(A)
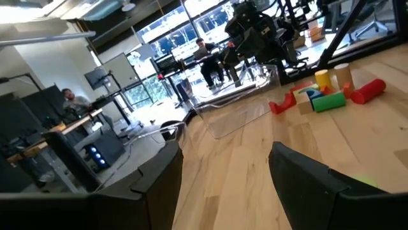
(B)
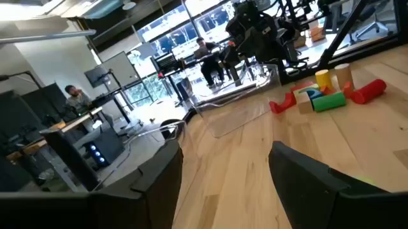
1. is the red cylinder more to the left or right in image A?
Right
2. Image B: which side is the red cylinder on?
Right
